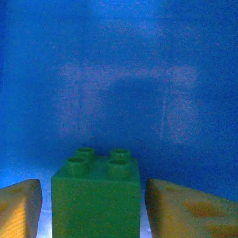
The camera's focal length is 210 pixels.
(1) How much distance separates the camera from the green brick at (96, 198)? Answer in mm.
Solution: 71
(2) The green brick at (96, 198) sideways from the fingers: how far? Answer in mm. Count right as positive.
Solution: 1
